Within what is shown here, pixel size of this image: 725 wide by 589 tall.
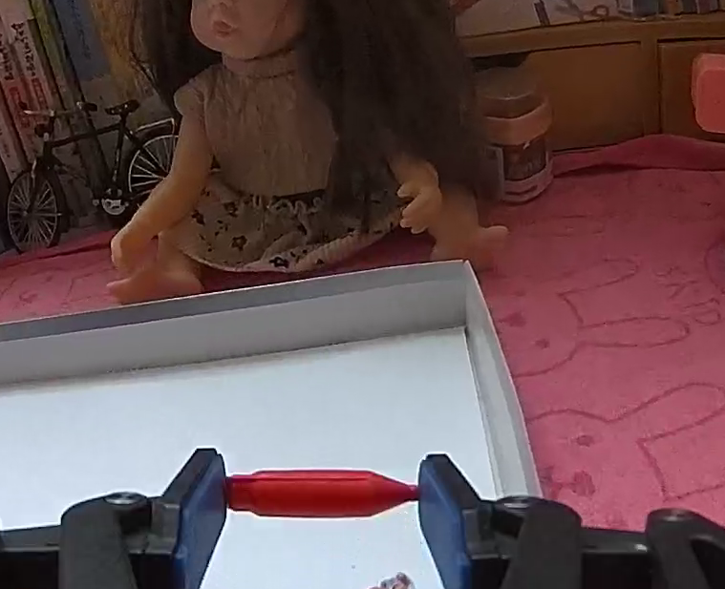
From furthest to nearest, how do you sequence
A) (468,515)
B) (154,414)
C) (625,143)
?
(625,143)
(154,414)
(468,515)

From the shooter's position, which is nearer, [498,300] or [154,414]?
[154,414]

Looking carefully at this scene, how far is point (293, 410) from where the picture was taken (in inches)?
11.45

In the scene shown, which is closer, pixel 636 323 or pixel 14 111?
pixel 636 323

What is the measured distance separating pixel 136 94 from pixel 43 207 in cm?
10.5

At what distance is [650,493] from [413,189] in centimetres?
18.1

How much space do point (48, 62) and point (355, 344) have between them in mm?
322

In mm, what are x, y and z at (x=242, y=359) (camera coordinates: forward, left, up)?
(326, 56, -30)

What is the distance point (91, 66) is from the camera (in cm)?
47.1

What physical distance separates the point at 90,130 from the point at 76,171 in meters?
0.031

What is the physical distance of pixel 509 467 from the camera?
0.753ft

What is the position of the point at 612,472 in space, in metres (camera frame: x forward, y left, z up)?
(0.238, -0.090, -0.063)

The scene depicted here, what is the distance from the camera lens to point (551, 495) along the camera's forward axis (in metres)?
0.235

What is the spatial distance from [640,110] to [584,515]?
31.3 cm

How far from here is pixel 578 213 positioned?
0.401 meters

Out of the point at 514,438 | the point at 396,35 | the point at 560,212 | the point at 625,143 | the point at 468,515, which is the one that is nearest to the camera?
the point at 468,515

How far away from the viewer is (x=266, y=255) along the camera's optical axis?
1.333ft

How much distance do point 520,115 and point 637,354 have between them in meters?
0.170

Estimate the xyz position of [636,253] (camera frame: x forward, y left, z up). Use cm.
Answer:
(35.4, -14.4, 2.2)

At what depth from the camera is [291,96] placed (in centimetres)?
36.6

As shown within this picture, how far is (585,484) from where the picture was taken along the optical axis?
0.773 feet

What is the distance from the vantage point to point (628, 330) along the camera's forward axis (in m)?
0.303

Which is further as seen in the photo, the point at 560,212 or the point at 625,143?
the point at 625,143
